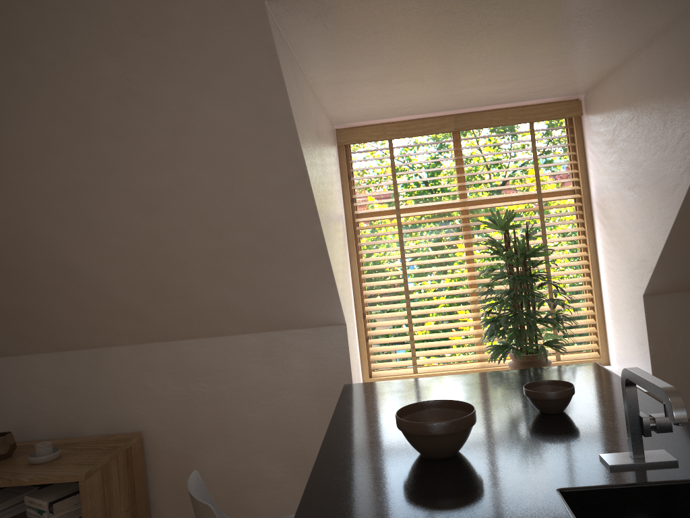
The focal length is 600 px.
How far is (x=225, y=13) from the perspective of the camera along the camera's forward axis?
173 cm

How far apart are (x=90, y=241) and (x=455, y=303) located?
212cm

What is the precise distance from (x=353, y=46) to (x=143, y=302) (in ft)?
5.10

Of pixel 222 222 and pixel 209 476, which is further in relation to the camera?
pixel 209 476

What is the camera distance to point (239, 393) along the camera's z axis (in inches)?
121

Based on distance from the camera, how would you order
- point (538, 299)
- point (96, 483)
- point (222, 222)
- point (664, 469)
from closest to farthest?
point (664, 469), point (222, 222), point (96, 483), point (538, 299)

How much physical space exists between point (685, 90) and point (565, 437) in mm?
1486

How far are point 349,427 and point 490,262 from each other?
1949 millimetres

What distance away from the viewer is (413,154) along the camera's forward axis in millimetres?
3566

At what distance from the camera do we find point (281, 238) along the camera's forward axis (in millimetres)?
2502

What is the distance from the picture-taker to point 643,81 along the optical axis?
2630 millimetres

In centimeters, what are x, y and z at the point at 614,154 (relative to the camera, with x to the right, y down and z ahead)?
(138, -41, 307)

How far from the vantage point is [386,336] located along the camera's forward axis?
12.1 ft

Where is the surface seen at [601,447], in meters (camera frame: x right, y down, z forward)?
(0.63, 0.52, 1.46)

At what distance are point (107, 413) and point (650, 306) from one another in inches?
110

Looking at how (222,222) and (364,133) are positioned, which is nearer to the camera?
(222,222)

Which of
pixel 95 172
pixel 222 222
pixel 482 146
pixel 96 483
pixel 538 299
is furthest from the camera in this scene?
pixel 482 146

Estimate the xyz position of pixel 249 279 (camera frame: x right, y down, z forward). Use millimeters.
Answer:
(-433, 209, 2714)

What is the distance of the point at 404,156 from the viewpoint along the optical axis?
145 inches

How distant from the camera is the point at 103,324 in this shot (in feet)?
9.72

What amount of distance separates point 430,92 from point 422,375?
65.6 inches

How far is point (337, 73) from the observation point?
8.20 feet

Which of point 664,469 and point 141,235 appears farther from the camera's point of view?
point 141,235
